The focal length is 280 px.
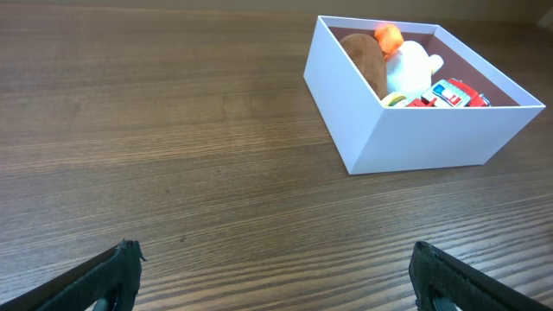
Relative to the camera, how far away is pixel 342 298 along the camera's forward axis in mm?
217

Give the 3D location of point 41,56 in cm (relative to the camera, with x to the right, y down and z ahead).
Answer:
(-31.2, -13.2, 36.7)

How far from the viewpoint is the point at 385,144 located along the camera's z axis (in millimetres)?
273

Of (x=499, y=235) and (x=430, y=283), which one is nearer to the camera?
(x=430, y=283)

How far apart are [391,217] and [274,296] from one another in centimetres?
13.9

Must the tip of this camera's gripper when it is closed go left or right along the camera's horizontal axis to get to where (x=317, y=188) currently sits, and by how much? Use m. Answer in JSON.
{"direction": "right", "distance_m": 0.042}

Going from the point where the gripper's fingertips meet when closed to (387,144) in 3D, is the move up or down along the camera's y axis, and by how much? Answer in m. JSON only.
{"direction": "up", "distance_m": 0.045}

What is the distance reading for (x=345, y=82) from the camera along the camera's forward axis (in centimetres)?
29.6

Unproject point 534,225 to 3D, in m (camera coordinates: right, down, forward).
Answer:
(0.272, 0.074, 0.294)

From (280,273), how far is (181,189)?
0.117m

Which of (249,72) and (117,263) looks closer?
(117,263)

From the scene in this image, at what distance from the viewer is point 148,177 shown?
264mm

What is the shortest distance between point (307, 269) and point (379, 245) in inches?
2.88

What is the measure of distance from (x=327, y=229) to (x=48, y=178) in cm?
25.5

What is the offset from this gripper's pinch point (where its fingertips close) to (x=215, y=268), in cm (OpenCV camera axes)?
(-4.7, 5.4, 12.3)

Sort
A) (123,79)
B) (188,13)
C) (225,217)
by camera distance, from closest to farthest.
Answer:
1. (225,217)
2. (123,79)
3. (188,13)

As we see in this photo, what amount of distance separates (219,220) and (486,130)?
285 millimetres

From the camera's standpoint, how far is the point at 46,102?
1.023 feet

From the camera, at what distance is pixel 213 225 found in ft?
0.795

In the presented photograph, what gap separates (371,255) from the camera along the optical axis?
9.61 inches

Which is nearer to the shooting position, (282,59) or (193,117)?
(193,117)

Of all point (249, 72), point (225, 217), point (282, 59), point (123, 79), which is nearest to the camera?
point (225, 217)

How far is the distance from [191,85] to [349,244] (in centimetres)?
27.7

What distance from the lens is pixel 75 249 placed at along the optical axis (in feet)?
0.695

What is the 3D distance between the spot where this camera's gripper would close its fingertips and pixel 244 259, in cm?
14.2

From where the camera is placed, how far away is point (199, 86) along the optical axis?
37.1 cm

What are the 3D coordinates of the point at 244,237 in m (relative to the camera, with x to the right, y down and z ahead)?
(-0.028, 0.069, 0.239)
